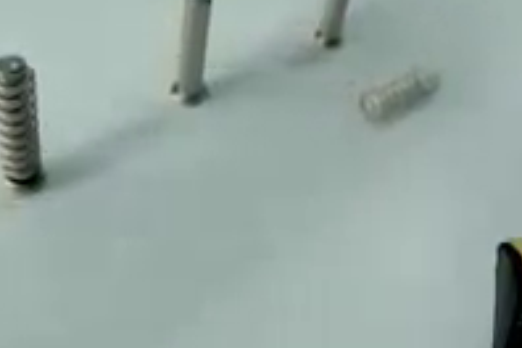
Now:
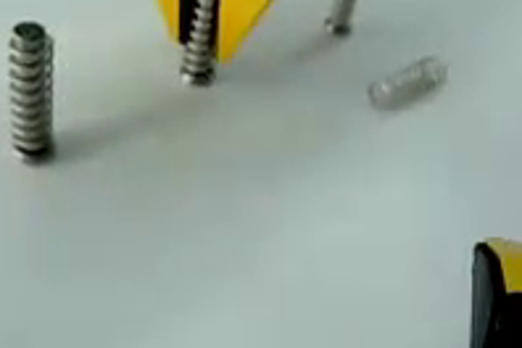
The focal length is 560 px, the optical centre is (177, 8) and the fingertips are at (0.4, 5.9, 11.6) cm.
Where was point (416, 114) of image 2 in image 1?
[410, 124]
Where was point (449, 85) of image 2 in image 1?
[443, 93]
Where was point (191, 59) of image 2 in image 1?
[179, 82]
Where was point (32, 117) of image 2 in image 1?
[20, 147]
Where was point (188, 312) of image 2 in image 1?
[178, 332]
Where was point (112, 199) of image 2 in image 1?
[102, 223]
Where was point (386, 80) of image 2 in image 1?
[376, 91]
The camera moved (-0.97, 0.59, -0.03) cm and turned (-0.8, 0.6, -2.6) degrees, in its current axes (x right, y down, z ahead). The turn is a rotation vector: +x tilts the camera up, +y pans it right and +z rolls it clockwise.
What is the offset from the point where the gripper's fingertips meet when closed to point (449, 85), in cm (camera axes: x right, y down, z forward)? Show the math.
Same point in image 1: (443, 93)
Lens distortion: too large to triangulate
Estimated depth: about 28.4 cm
Right of the camera: about 15.2 cm
Down from the camera: about 4.3 cm
From the fingertips = (right, down, depth) - fingertips = (15.2, 4.3, 28.4) - (0.4, 5.9, 11.6) = (14.8, -1.6, 16.8) cm
If I closed now, would that point be between the fingertips? no
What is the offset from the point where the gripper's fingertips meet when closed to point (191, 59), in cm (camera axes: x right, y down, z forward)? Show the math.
Same point in image 1: (179, 82)
Lens distortion: small
Without the rotation = (179, 82) rotated by (0.8, -0.6, 2.6) degrees = (170, 74)
Parallax in x = 170 - 191 = -21 px
Pixels from centre = 170 - 177 = -7 px
Depth = (focal length * move right - pixels from centre * move ahead) / parallax = (560 * (-0.97) - (-7) * (-0.03)) / (-21) = (-543.2 - 0.21) / (-21) = -543.41 / (-21) = 25.9 cm
Right of the camera = (x - centre x) * depth / focal length = (191 - 177) * 25.9 / 560 = 0.6 cm
Down from the camera = (y - centre y) * depth / focal length = (59 - 8) * 25.9 / 560 = 2.4 cm
From the fingertips = (right, down, depth) - fingertips = (0.6, 2.4, 25.9) - (0.4, 5.9, 11.6) = (0.2, -3.5, 14.3) cm
If I closed now, would that point be between the fingertips? no
